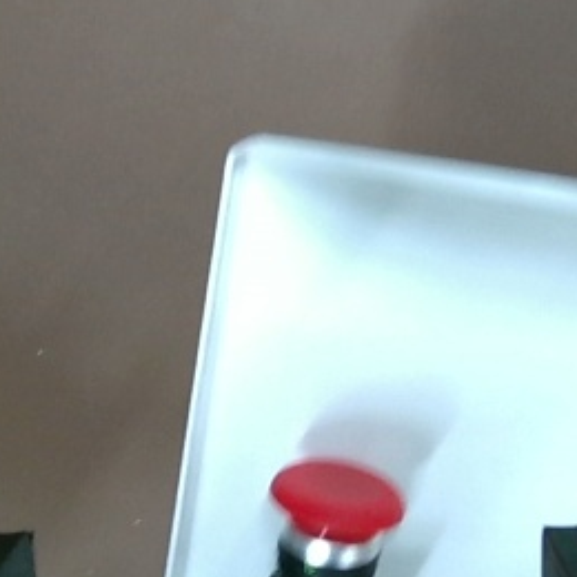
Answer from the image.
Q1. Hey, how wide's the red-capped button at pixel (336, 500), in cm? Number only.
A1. 3.6

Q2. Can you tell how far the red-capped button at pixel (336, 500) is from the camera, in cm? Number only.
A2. 23.9

